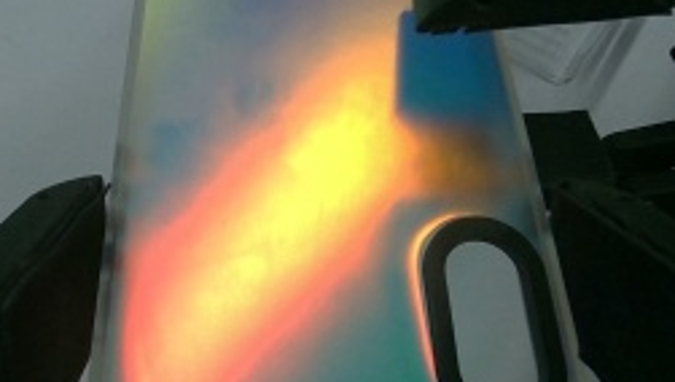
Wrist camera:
The picture puts pixel (235, 30) at a depth of 102 millimeters.
The depth of pixel (68, 310) is 72 millimeters.
Between pixel (138, 361) and pixel (235, 30), the distance is 58 millimeters.
Pixel (329, 375) sits 77 millimeters from the camera.
Depth-wise, pixel (383, 63) exceeds pixel (138, 361) by 26 millimeters.
